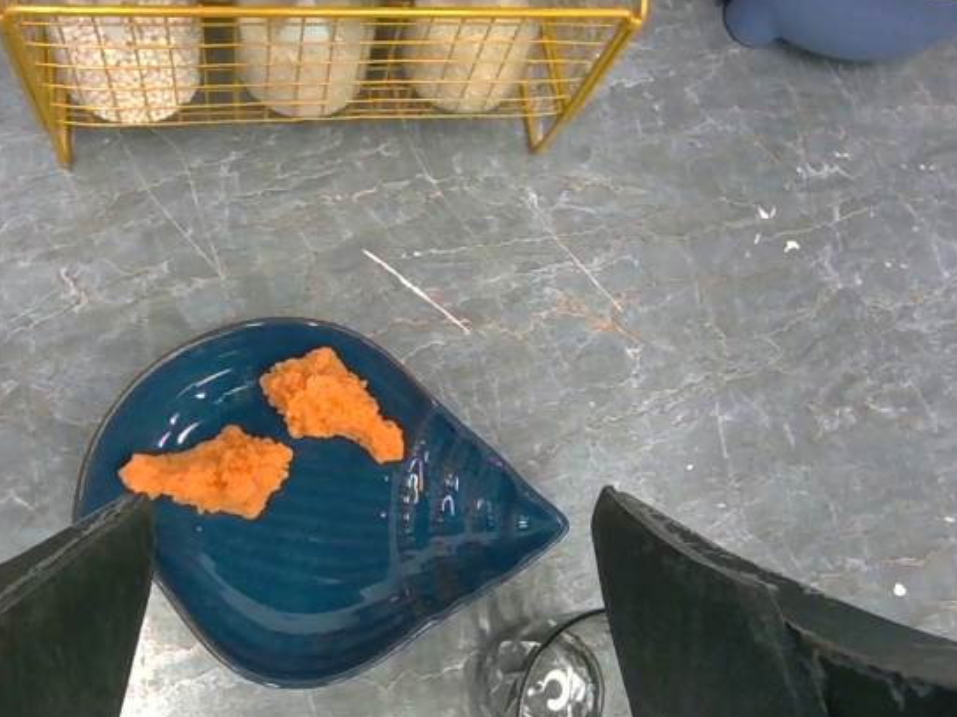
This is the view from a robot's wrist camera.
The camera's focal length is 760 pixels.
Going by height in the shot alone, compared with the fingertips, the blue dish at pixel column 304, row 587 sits lower.
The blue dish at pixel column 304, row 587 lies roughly 20.6 cm from the fingertips.
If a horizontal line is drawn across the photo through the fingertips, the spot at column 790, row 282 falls above it.
